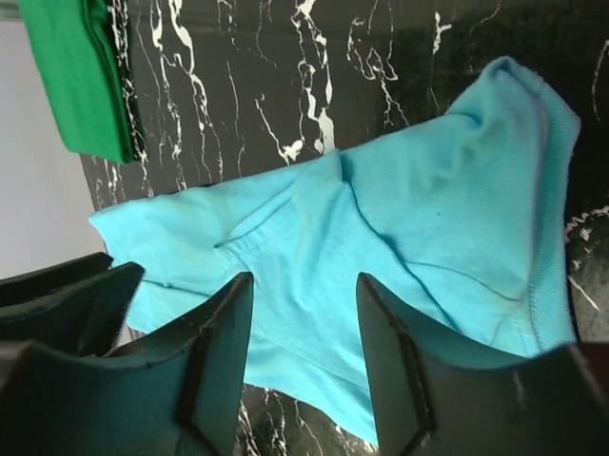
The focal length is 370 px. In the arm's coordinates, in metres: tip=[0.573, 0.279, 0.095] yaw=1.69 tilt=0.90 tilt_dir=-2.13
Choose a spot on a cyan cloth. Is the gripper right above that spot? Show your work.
Cyan cloth: at (444, 208)
Where the gripper would land: (398, 234)
Error right in the picture ~ 0.024 m
Error up in the picture ~ 0.019 m
Picture right, in the arm's axes = (cos(yaw), sin(yaw)) = (cos(1.69), sin(1.69)) = (-0.119, 0.993)
Picture up, in the arm's axes = (-sin(yaw), cos(yaw)) = (-0.993, -0.119)
Move = error right * picture right + error up * picture up = 0.024 * (-0.119, 0.993) + 0.019 * (-0.993, -0.119) = (-0.022, 0.022) m
Goal = tip + move = (0.573, 0.279) + (-0.022, 0.022) = (0.551, 0.301) m
Distance to move = sqrt((-0.022)**2 + 0.022**2) = 0.031 m
Lined up (within 0.02 m)? 0.031 >= 0.02, so no
